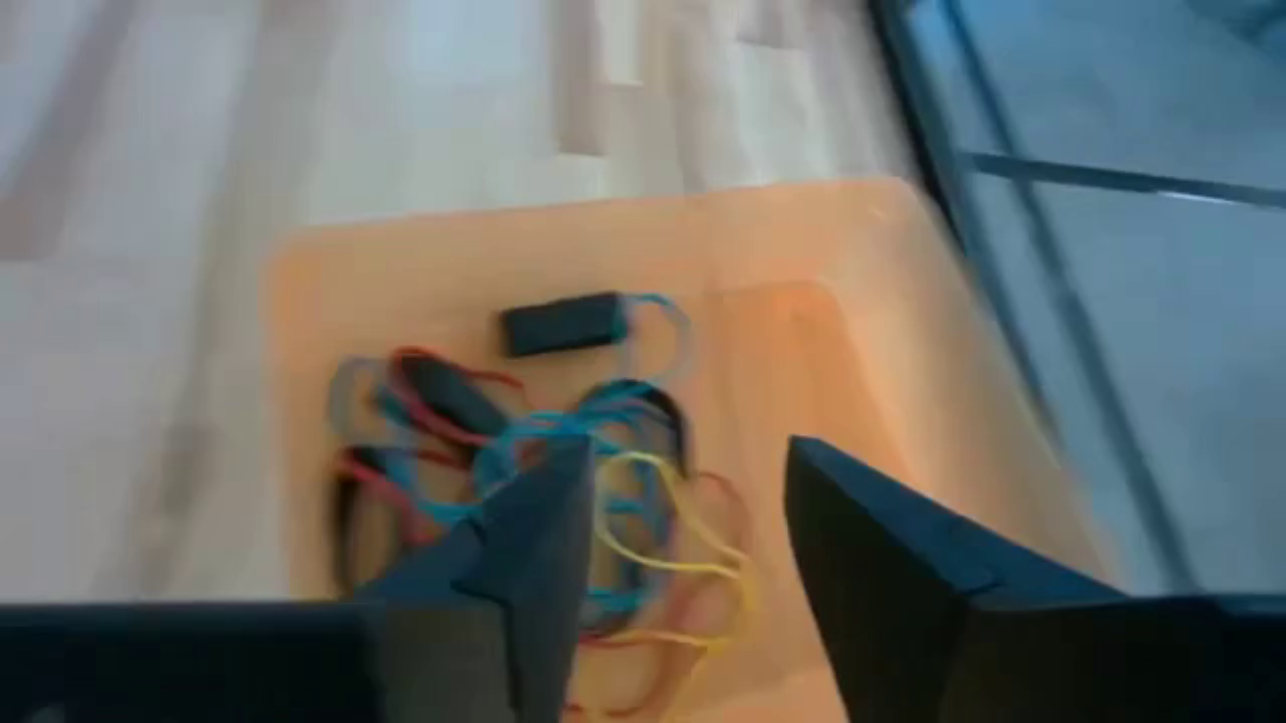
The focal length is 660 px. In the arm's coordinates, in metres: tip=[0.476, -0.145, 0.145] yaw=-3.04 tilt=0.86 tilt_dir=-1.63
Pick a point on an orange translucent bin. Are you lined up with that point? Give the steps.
Orange translucent bin: at (850, 358)
Where the gripper would land if lowered straight down: (591, 598)
Gap right in the image: about 0.120 m
Gap up in the image: about 0.112 m
Image right, in the arm's axes = (cos(yaw), sin(yaw)) = (cos(-3.04), sin(-3.04)) = (-0.995, -0.101)
Image up, in the arm's axes = (-sin(yaw), cos(yaw)) = (0.101, -0.995)
Move = gap right * image right + gap up * image up = 0.120 * (-0.995, -0.101) + 0.112 * (0.101, -0.995) = (-0.108, -0.124) m
Goal = tip + move = (0.476, -0.145) + (-0.108, -0.124) = (0.368, -0.269) m
Distance to move = sqrt((-0.108)^2 + (-0.124)^2) = 0.164 m
Lined up (within 0.02 m)? 0.164 >= 0.02, so no
